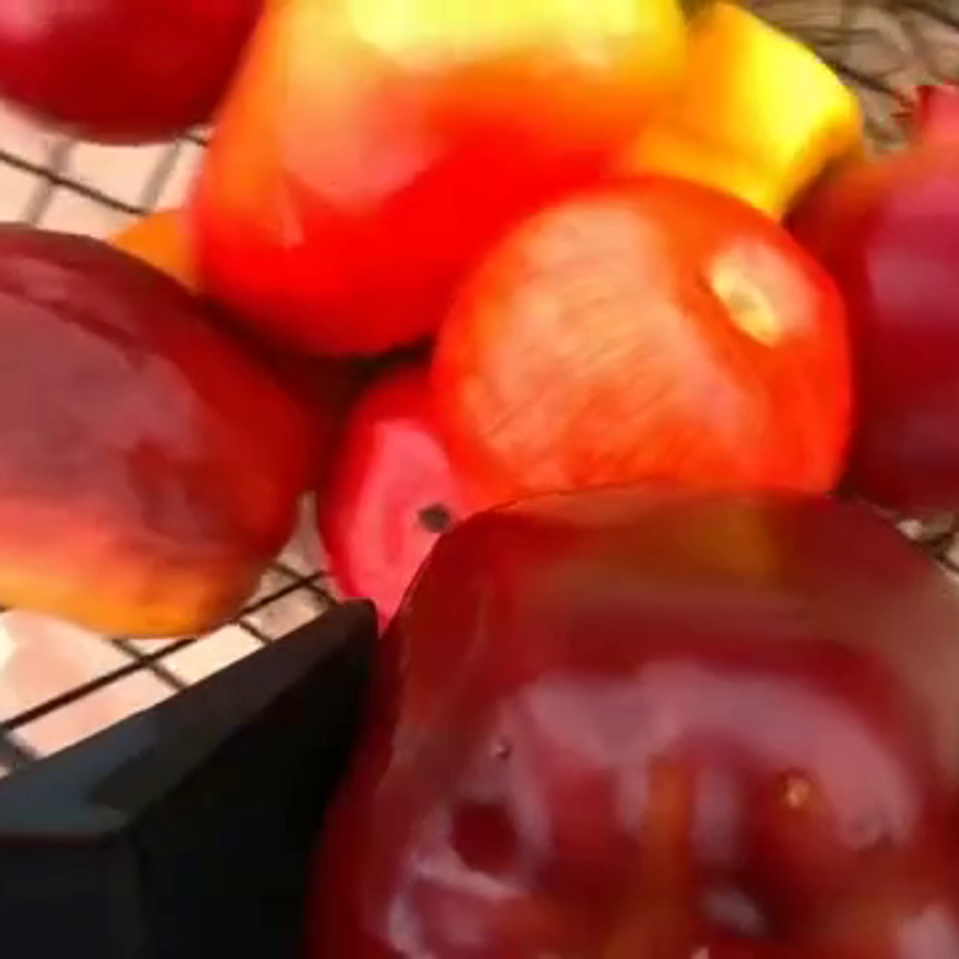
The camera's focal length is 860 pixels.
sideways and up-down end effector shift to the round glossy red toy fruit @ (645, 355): Left 0 centimeters and up 3 centimeters.
